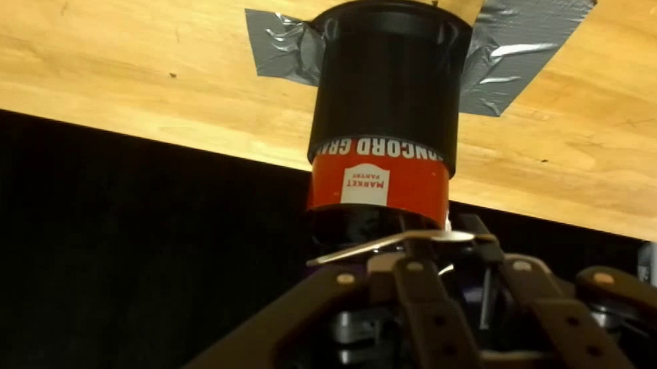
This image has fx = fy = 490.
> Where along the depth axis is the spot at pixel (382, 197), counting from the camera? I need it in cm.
22.1 centimeters
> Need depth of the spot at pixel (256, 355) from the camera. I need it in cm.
9.3 centimeters
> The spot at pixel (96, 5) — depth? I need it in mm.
268 millimeters
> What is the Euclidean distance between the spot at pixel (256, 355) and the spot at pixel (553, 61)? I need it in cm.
23.6 centimeters
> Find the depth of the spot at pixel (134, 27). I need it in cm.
28.3 centimeters
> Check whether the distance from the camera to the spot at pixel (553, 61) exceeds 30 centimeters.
no
